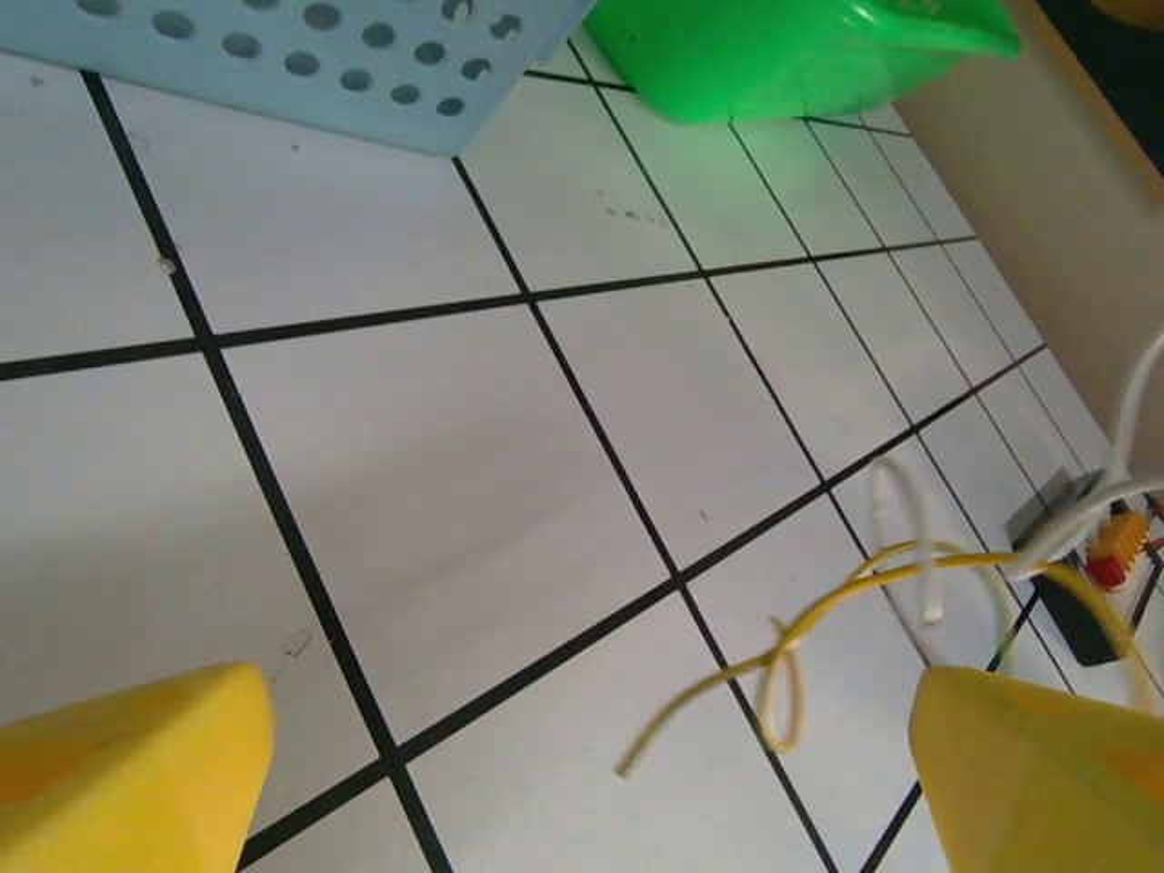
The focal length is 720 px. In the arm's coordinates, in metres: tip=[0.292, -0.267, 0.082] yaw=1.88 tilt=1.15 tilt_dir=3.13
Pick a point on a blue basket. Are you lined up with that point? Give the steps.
Blue basket: pixel (410, 73)
Where the gripper would land if lowered vertically: (374, 774)
Gap right in the image ≈ -0.034 m (measured parallel to the ground, though from here the point appears right of the landing spot)
Gap up in the image ≈ 0.167 m
Image right, in the arm's axes = (cos(yaw), sin(yaw)) = (cos(1.88), sin(1.88)) = (-0.304, 0.953)
Image up, in the arm's axes = (-sin(yaw), cos(yaw)) = (-0.953, -0.304)
Move = gap right × image right + gap up × image up = -0.034 × (-0.304, 0.953) + 0.167 × (-0.953, -0.304) = (-0.149, -0.083) m
Target = tip + move = (0.292, -0.267) + (-0.149, -0.083) = (0.143, -0.350) m
Distance to move = √((-0.149)² + (-0.083)²) = 0.171 m
Lined up (within 0.02 m)? 0.171 ≥ 0.02, so no
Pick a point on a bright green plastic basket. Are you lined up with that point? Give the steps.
Bright green plastic basket: pixel (724, 59)
Where the gripper would land if lowered vertically: (374, 774)
Gap right in the image ≈ 0.083 m
Gap up in the image ≈ 0.273 m
Image right, in the arm's axes = (cos(yaw), sin(yaw)) = (cos(1.88), sin(1.88)) = (-0.304, 0.953)
Image up, in the arm's axes = (-sin(yaw), cos(yaw)) = (-0.953, -0.304)
Move = gap right × image right + gap up × image up = 0.083 × (-0.304, 0.953) + 0.273 × (-0.953, -0.304) = (-0.285, -0.004) m
Target = tip + move = (0.292, -0.267) + (-0.285, -0.004) = (0.007, -0.271) m
Distance to move = √((-0.285)² + (-0.004)²) = 0.285 m
Lined up (within 0.02 m)? 0.285 ≥ 0.02, so no
